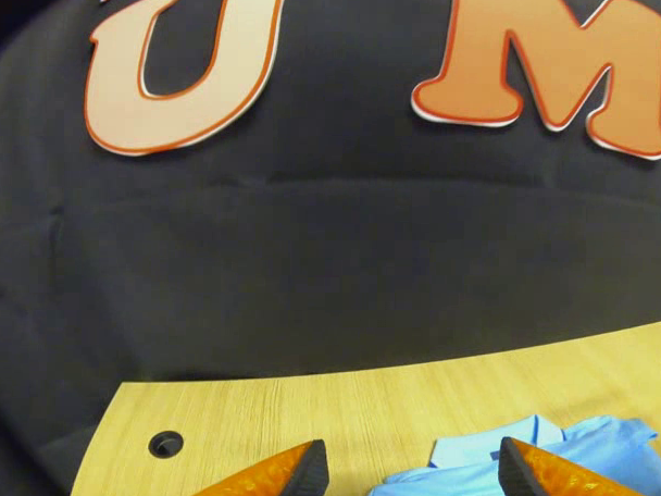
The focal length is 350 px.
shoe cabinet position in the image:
No shoe cabinet visible.
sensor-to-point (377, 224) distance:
39 cm.
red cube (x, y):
Red cube not visible.
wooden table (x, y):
(369, 410)
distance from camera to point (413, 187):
37 cm.
